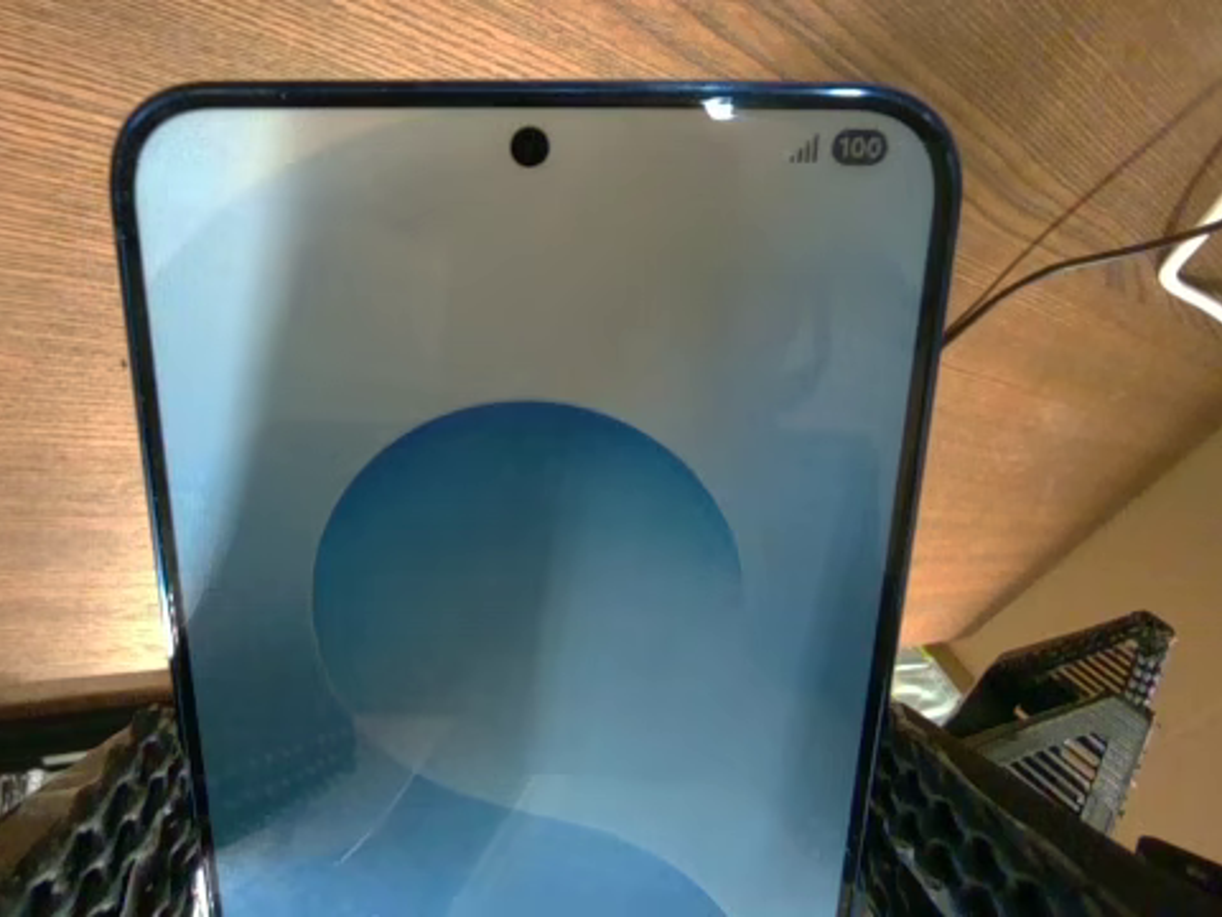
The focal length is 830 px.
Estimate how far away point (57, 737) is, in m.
0.34
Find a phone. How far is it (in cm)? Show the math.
Location: (538, 314)
Endpoints: (151, 500), (915, 500)
Span in pixels = 915 − 151 = 764 px
Real span ≈ 7.4 cm
Distance from the camera = focal length × real span ÷ span in pixels = 830 × 7.4 ÷ 764 = 8.0 cm
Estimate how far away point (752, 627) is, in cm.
8.4
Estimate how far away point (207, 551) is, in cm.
8.1
